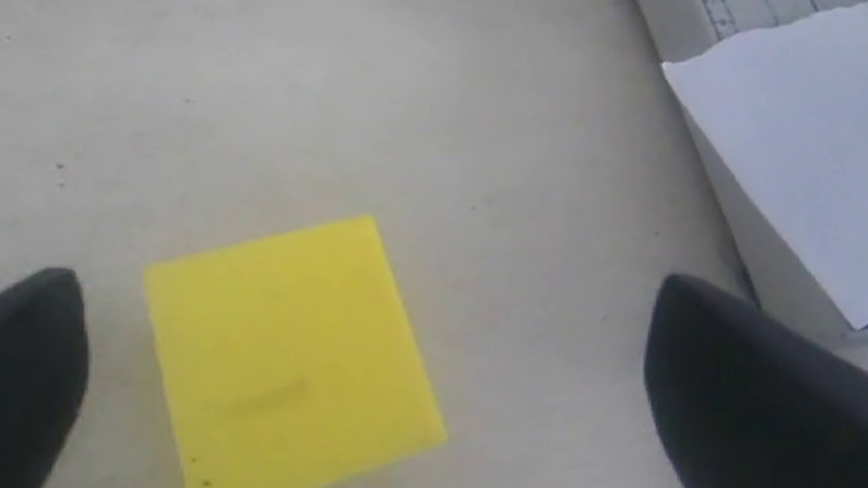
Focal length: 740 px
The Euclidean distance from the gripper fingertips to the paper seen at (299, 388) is 0.065 m.
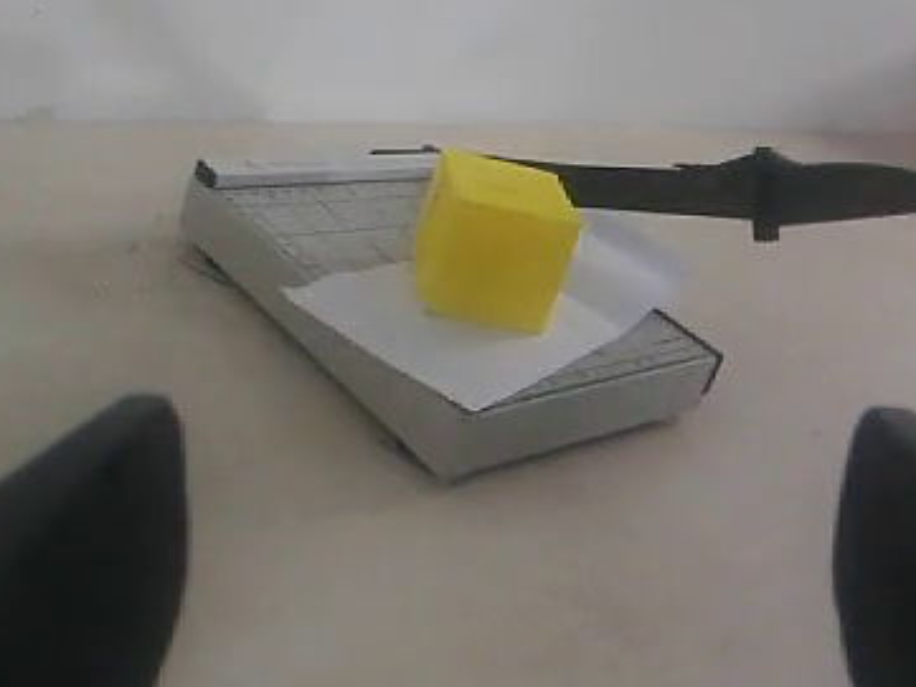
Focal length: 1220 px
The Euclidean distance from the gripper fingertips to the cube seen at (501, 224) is 0.431 m.
